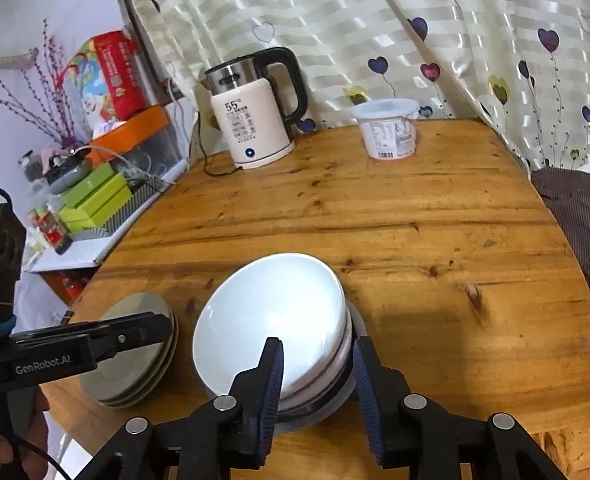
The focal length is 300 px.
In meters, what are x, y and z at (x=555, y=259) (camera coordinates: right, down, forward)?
(0.270, 0.013, 0.219)

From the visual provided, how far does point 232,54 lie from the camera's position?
645 mm

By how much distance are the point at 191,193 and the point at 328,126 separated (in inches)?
14.40

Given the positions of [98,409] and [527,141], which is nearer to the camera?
[98,409]

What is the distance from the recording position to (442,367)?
0.191 metres

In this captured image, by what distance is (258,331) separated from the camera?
17.5 cm

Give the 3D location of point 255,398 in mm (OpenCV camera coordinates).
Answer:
(-12, 45, 75)

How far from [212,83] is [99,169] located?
386 mm

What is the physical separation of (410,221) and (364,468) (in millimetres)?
272

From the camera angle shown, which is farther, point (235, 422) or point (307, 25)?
point (307, 25)

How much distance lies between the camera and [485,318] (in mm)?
207

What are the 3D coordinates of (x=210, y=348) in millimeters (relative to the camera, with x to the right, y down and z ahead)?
(-56, 69, 177)

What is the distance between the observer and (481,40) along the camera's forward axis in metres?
0.442

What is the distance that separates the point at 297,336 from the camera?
0.523 ft

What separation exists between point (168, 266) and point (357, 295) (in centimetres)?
29.5

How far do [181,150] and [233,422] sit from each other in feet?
3.286

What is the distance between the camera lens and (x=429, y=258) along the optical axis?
28.2 cm

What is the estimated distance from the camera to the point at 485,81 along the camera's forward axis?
0.528 metres

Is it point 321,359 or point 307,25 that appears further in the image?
point 307,25

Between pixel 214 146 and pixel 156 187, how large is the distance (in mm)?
214

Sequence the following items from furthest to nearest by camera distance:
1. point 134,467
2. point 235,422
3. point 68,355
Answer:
point 68,355
point 235,422
point 134,467

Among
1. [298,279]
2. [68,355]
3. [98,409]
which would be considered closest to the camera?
[68,355]

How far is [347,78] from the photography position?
64.5cm
